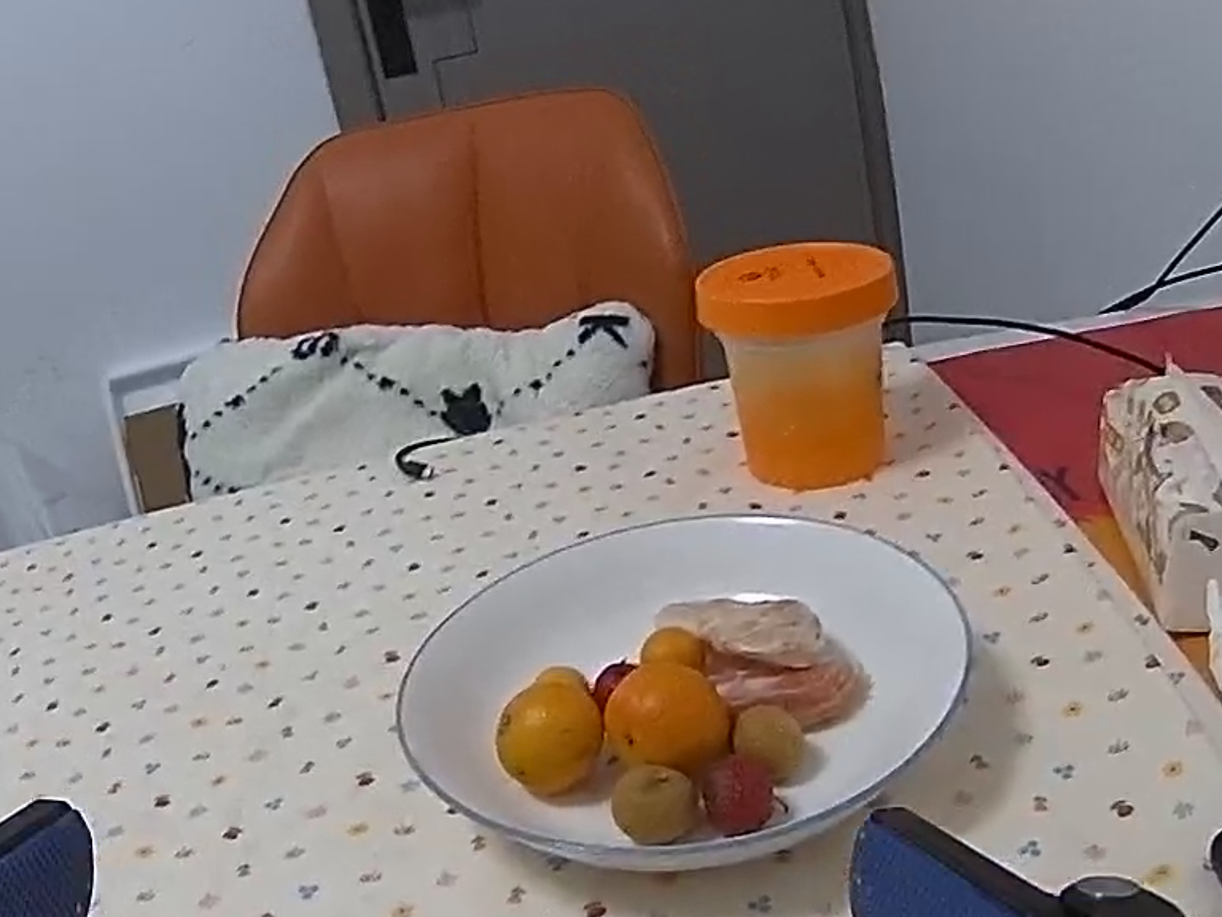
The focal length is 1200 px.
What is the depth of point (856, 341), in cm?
55.3
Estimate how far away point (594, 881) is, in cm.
37.8
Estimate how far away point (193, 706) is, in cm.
53.5
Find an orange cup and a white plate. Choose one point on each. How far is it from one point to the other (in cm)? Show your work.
Orange cup: at (797, 312), depth ≈ 53.9 cm
White plate: at (576, 607), depth ≈ 49.3 cm
Difference across the image ≈ 17.3 cm
Depth difference = 53.9 − 49.3 = 4.6 cm
Distance = √(difference across the image² + depth difference²) = √(17.3² + 4.6²) = 17.9 cm
